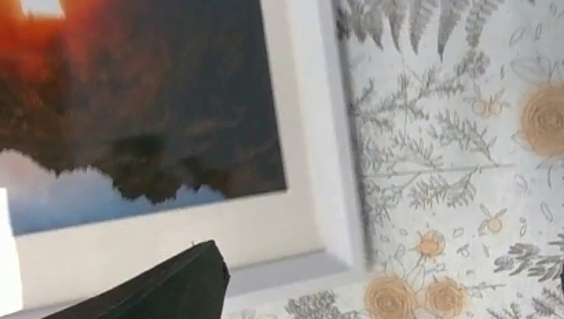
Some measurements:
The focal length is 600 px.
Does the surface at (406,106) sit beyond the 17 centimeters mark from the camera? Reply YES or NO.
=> YES
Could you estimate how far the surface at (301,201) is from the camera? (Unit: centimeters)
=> 44.5 centimeters
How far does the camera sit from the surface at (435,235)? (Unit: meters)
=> 0.394 meters
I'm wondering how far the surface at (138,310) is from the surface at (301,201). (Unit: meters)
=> 0.341 meters
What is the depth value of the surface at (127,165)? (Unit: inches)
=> 17.1 inches
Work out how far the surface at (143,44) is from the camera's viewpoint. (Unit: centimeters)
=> 42.7 centimeters
